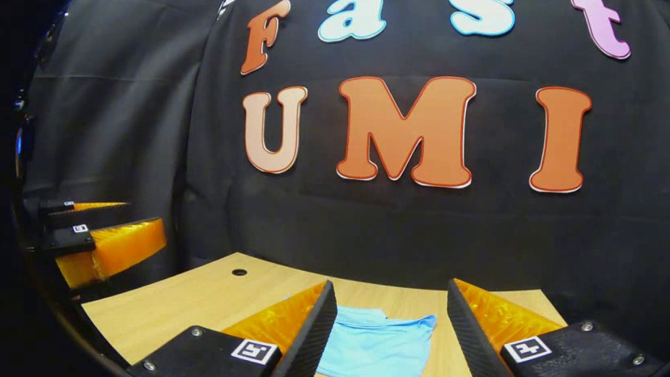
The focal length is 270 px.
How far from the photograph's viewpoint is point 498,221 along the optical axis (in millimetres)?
421

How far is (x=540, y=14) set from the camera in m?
0.310

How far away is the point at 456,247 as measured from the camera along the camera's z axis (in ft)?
1.525

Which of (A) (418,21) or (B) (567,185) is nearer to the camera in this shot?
(B) (567,185)

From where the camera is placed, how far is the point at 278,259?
2.216 ft

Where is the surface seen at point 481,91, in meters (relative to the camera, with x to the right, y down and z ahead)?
(0.271, -0.208, 0.401)

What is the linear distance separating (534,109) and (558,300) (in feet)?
1.660

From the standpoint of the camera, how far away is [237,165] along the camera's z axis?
0.716 meters

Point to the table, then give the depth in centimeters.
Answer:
(192, 302), 45.6 centimeters

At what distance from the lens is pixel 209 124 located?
75.8 centimetres

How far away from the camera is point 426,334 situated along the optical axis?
37.0 cm

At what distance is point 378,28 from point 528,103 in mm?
379

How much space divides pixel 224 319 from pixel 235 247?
1.159 feet

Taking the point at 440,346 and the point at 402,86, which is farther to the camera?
the point at 402,86

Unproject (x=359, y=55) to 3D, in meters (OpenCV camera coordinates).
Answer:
(0.042, -0.334, 0.506)

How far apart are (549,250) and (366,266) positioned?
1.319ft

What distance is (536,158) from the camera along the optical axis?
1.215ft

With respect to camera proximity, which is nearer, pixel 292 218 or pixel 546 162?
pixel 546 162
